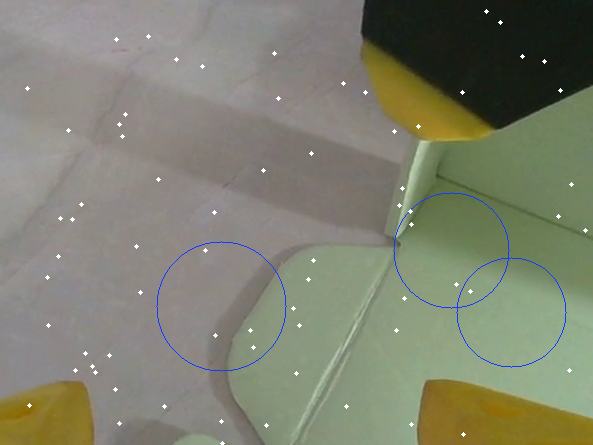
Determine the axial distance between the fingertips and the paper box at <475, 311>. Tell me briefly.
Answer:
Close to 10.7 centimeters.
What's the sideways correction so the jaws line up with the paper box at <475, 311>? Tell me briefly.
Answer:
Estimate: 8.6 centimeters right.
